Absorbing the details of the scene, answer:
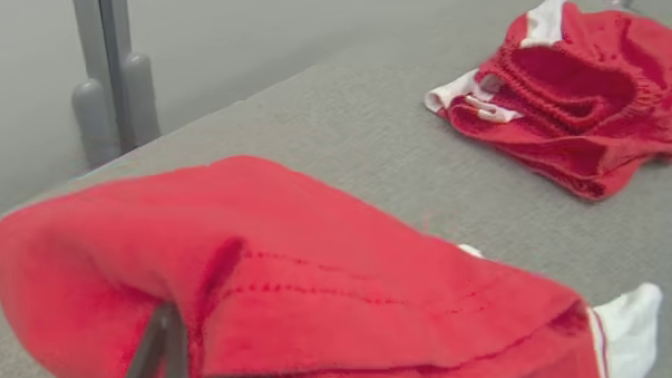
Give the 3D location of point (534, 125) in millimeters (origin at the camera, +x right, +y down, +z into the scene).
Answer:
(135, -42, 431)

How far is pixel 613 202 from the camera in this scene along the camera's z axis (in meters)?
0.409

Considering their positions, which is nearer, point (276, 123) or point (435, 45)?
point (276, 123)

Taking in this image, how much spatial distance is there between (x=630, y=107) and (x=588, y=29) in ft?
0.363

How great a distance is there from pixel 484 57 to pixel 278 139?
20.7 cm

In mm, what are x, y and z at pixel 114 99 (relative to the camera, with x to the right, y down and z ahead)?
(-270, -111, 655)

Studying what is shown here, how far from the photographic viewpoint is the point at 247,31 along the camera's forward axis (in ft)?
2.495

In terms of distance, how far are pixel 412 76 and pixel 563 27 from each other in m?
0.108

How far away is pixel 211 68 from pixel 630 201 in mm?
525

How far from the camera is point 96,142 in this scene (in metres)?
0.662

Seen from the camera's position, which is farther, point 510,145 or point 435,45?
point 435,45

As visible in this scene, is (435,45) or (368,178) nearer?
(368,178)

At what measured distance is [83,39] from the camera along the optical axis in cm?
56.1

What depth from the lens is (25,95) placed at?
542 mm

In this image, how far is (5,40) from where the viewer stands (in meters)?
0.490

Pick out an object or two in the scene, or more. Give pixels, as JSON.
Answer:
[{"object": "red cloth", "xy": [367, 341]}]

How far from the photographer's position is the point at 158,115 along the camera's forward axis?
28.76 inches

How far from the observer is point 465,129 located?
0.424 metres
